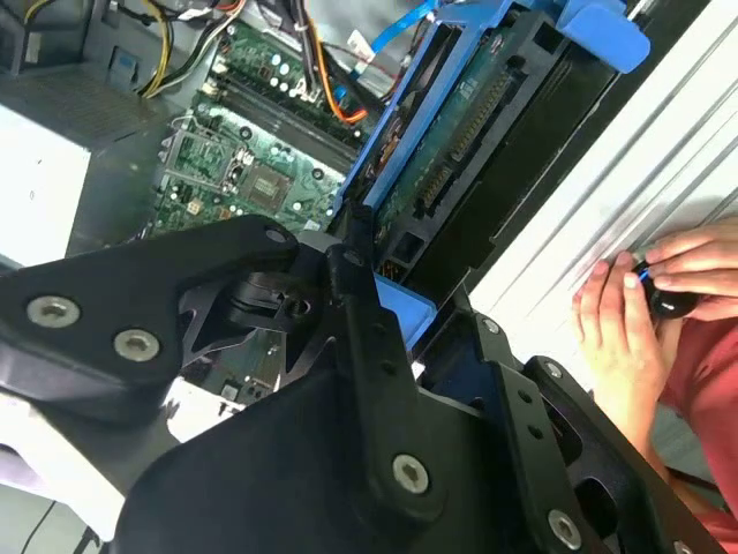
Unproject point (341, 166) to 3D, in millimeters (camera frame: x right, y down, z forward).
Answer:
(-23, -99, 421)

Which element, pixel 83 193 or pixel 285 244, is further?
pixel 83 193

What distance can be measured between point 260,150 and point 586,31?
0.365 m

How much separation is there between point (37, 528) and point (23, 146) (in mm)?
1437

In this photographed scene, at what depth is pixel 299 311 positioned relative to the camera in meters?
0.109

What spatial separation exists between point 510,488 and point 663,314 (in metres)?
0.455

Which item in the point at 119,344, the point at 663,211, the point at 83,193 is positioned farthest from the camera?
the point at 663,211

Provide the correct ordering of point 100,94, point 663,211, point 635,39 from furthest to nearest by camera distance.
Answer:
point 663,211, point 100,94, point 635,39

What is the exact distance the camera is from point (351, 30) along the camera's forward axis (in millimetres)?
388

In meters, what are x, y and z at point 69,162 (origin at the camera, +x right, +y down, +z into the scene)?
(-0.193, -0.073, 0.294)

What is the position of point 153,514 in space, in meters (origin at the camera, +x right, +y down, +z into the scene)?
(-0.024, 0.027, 0.052)

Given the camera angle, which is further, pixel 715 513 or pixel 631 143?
pixel 715 513

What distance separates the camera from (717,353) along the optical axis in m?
0.584

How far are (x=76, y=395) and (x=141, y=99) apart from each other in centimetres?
40.0

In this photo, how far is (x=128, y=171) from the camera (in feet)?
1.191

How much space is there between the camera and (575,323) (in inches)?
19.52

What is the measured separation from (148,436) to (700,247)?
1.575 feet

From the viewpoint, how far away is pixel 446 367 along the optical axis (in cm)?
12.1

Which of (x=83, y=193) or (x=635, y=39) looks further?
(x=83, y=193)

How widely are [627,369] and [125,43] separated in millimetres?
574

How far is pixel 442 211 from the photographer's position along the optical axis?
12.4 cm

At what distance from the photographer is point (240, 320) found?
0.104m

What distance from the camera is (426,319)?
12.4cm
